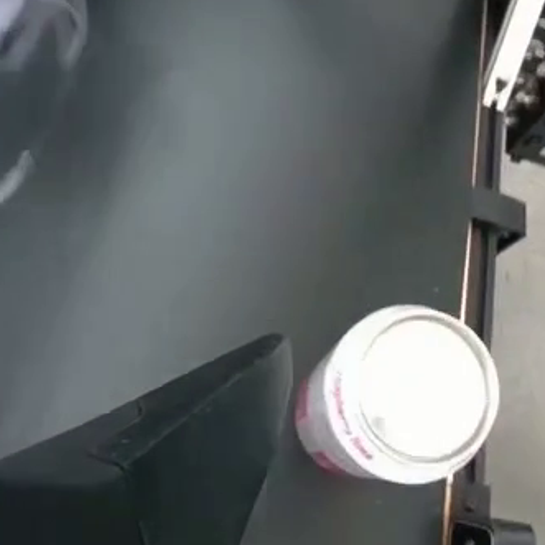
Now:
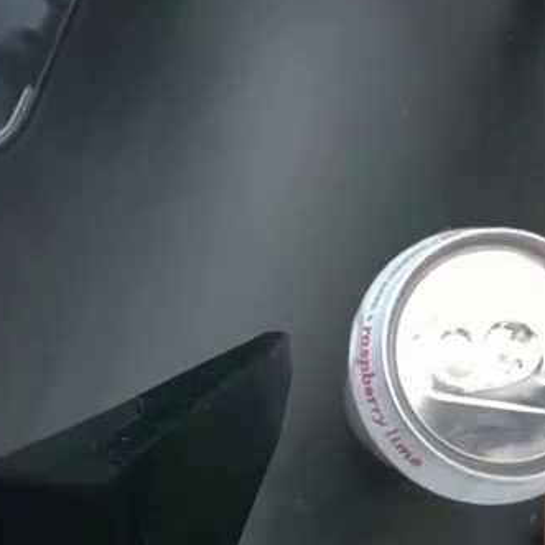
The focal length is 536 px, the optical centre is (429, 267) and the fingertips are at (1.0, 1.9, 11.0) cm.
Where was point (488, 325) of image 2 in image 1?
[418, 378]
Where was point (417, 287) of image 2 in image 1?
[374, 346]
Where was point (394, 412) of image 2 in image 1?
[358, 425]
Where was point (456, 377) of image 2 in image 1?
[398, 403]
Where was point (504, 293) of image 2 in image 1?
[428, 353]
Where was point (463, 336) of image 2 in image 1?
[402, 379]
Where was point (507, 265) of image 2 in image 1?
[432, 335]
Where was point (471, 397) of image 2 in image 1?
[407, 415]
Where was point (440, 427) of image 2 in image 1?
[386, 434]
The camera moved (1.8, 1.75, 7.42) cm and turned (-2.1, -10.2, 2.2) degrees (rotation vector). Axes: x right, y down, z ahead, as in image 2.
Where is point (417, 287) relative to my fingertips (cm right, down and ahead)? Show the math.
Same point in image 1: (374, 346)
Lens distortion: small
With the camera's turn undone = (374, 346) rotated by (2.1, 10.2, -2.2) degrees = (472, 326)
Shift in x = 472 - 417 = 55 px
Pixels from centre = 472 - 429 = 43 px
Depth = (focal length * move right - pixels from centre * move ahead) / shift = (536 * 1.8 - 43 * 7.42) / 55 = (964.8 - 319.06) / 55 = 645.74 / 55 = 11.7 cm
Right of the camera = (x - centre x) * depth / focal length = (417 - 429) * 11.7 / 536 = -0.3 cm
Down from the camera = (y - centre y) * depth / focal length = (287 - 267) * 11.7 / 536 = 0.4 cm
From the fingertips = (right, down, depth) - fingertips = (-0.3, 0.4, 11.7) - (1.0, 1.9, 11.0) = (-1.3, -1.5, 0.7) cm
Between the fingers? maybe
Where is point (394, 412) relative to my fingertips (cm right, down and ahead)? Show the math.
Same point in image 1: (358, 425)
Lens distortion: small
With the camera's turn undone = (358, 425) rotated by (2.1, 10.2, -2.2) degrees = (460, 404)
Shift in x = 460 - 394 = 66 px
Pixels from centre = 460 - 429 = 31 px
Depth = (focal length * move right - pixels from centre * move ahead) / shift = (536 * 1.8 - 31 * 7.42) / 66 = (964.8 - 230.02) / 66 = 734.78 / 66 = 11.1 cm
Right of the camera = (x - centre x) * depth / focal length = (394 - 429) * 11.1 / 536 = -0.7 cm
Down from the camera = (y - centre y) * depth / focal length = (412 - 267) * 11.1 / 536 = 3.0 cm
From the fingertips = (right, down, depth) - fingertips = (-0.7, 3.0, 11.1) - (1.0, 1.9, 11.0) = (-1.7, 1.1, 0.1) cm
Between the fingers? maybe
